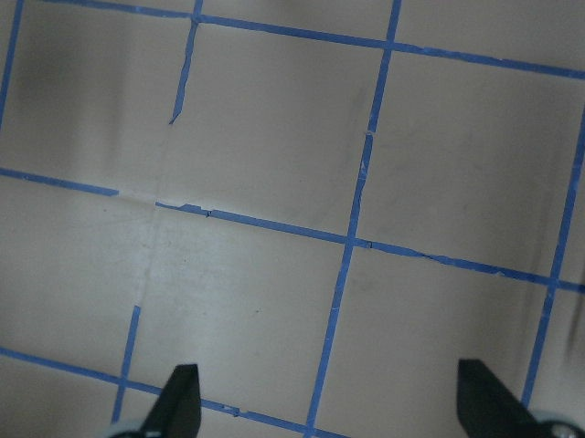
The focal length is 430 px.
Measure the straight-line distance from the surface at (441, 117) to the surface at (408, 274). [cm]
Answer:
19.0
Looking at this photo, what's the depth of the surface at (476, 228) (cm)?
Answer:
49.8
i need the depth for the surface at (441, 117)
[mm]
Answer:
501
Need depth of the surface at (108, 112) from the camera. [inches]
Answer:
21.5
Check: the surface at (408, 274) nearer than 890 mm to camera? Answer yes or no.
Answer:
yes
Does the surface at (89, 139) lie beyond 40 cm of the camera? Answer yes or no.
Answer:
yes
